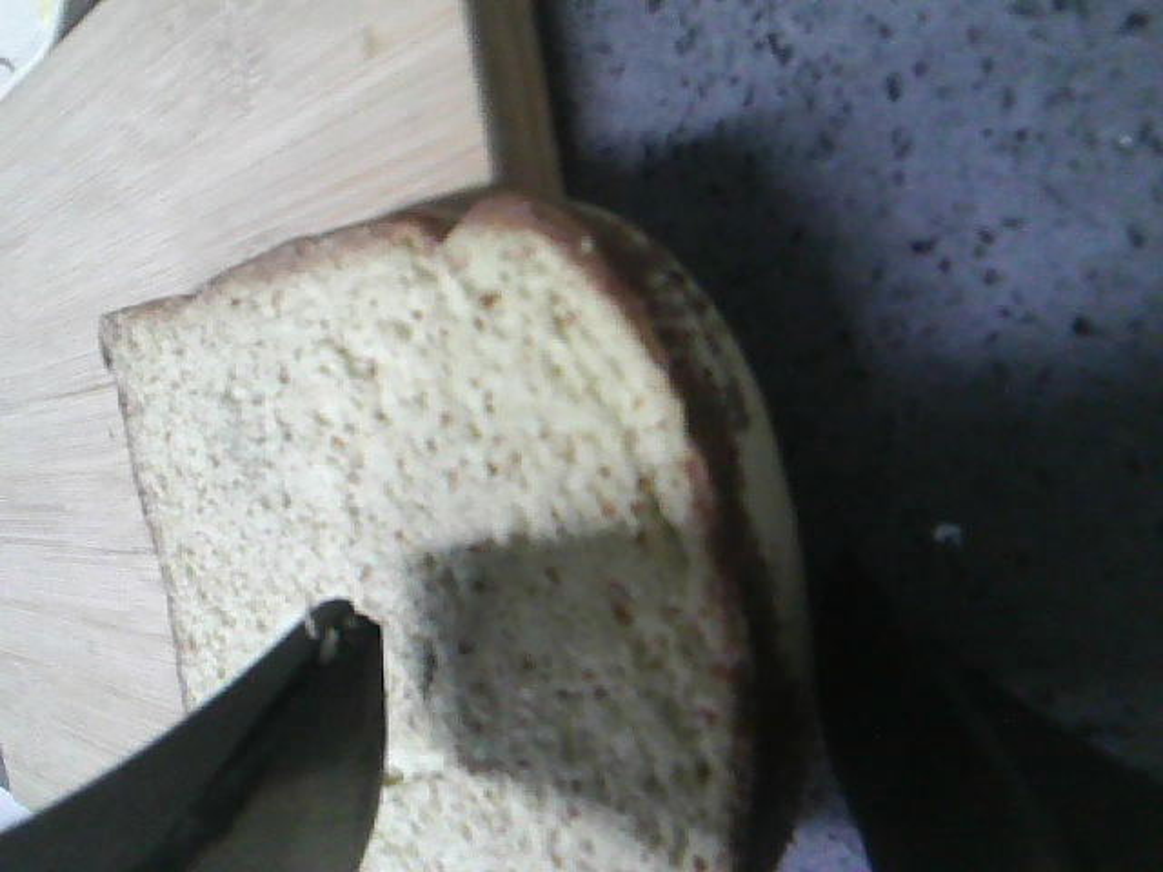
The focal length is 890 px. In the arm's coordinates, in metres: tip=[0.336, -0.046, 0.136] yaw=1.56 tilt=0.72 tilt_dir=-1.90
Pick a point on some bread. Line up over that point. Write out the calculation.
Bread: at (422, 416)
Where the gripper would land: (598, 660)
Error right in the image ≈ -0.026 m
Error up in the image ≈ 0.031 m
Image right, in the arm's axes = (cos(yaw), sin(yaw)) = (cos(1.56), sin(1.56)) = (0.011, 1.000)
Image up, in the arm's axes = (-sin(yaw), cos(yaw)) = (-1.000, 0.011)
Move = error right · image right + error up · image up = -0.026 · (0.011, 1.000) + 0.031 · (-1.000, 0.011) = (-0.031, -0.026) m
Goal = tip + move = (0.336, -0.046) + (-0.031, -0.026) = (0.305, -0.072) m
Length of the move = √((-0.031)² + (-0.026)²) = 0.040 m
Lined up to begin with (within 0.02 m)? 0.040 ≥ 0.02, so no
